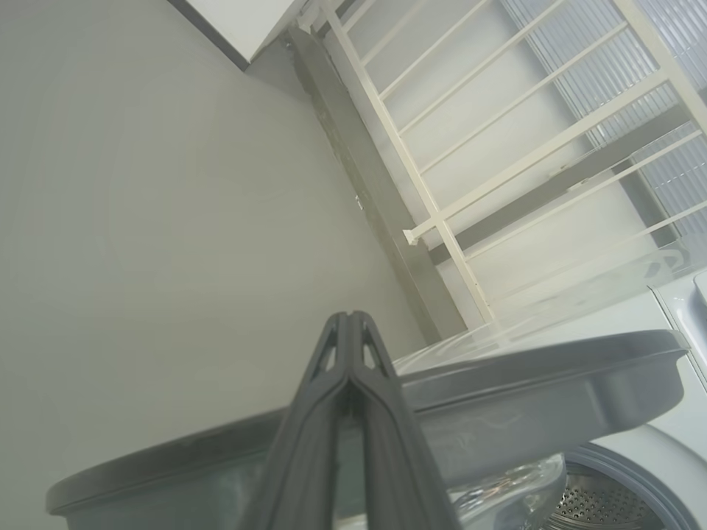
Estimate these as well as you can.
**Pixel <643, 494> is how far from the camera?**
The camera is 39.9 centimeters from pixel <643, 494>.

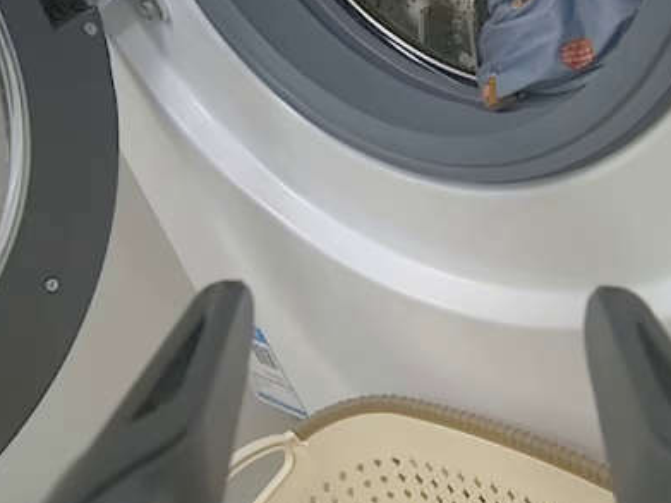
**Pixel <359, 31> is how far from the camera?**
The camera is 48.1 centimeters from pixel <359, 31>.

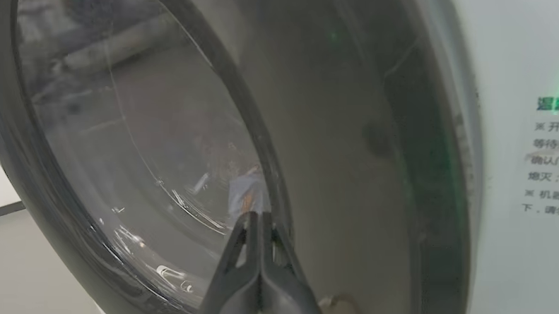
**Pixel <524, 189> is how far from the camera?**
The camera is 12.0 centimeters from pixel <524, 189>.

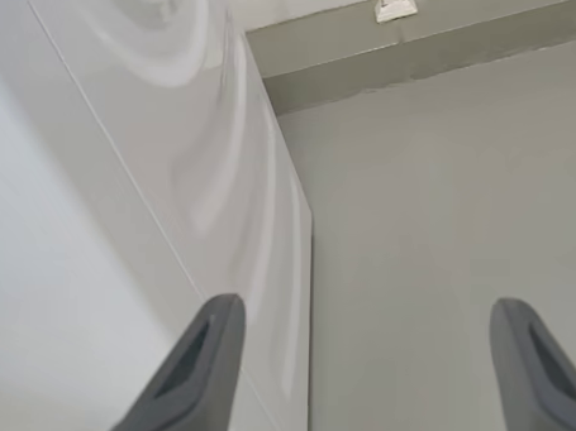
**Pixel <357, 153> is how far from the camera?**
The camera is 88.4 centimeters from pixel <357, 153>.

